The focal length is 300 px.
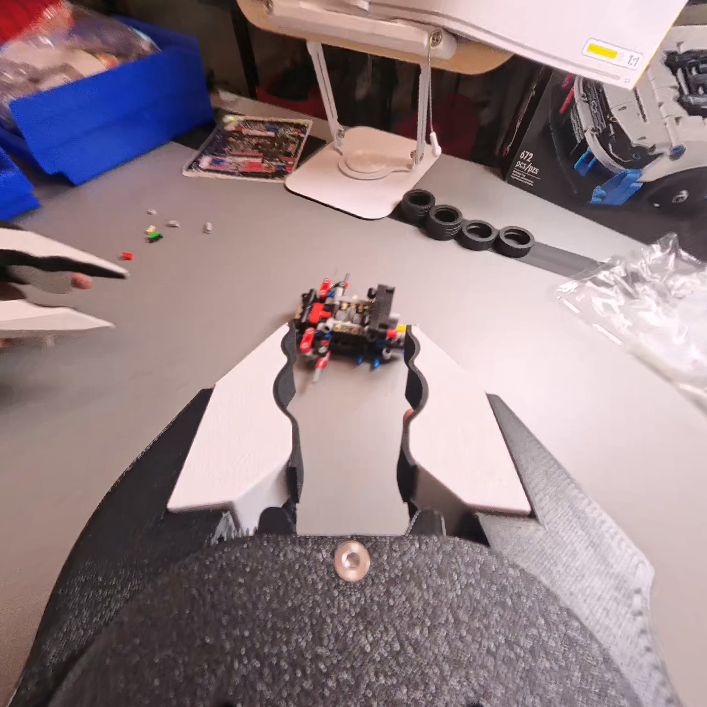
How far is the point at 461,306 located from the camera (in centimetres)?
32.0

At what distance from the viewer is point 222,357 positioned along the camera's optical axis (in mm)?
285

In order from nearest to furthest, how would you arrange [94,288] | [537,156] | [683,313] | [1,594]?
[1,594], [683,313], [94,288], [537,156]

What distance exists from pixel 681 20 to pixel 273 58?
3.57 m

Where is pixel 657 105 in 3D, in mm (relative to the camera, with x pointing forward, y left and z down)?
(297, -305, -249)

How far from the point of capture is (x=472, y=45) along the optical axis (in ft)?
0.90

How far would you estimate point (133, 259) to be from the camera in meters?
0.35

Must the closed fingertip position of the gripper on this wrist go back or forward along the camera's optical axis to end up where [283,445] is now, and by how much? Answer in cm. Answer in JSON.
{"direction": "back", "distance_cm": 7.8}

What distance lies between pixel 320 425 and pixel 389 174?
390mm

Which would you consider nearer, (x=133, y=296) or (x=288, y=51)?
(x=133, y=296)

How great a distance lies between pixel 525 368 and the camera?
0.918 feet

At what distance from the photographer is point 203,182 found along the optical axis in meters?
0.44

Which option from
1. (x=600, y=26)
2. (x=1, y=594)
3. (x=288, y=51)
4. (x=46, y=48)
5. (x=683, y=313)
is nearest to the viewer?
(x=1, y=594)

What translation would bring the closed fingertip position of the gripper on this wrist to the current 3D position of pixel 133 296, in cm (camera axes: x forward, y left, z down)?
(17.1, 24.0, -4.8)

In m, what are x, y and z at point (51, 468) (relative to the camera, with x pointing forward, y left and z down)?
(0.232, 0.236, 0.090)

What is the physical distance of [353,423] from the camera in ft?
0.83

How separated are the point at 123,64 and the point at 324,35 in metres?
0.29

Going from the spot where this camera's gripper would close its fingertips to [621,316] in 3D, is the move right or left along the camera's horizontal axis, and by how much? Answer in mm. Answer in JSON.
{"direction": "right", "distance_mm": 275}

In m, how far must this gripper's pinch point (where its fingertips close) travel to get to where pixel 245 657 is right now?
0.13

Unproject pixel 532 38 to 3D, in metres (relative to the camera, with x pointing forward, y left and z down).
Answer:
(0.253, -0.153, -0.268)

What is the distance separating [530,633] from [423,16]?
405 millimetres

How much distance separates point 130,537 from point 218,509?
0.051 ft

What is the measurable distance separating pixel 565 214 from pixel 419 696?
0.52 meters

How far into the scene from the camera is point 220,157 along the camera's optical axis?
47.2 centimetres

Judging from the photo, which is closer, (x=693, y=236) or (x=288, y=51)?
(x=693, y=236)

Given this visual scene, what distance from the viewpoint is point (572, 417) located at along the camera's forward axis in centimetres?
25.5

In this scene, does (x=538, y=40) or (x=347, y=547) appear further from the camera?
(x=538, y=40)
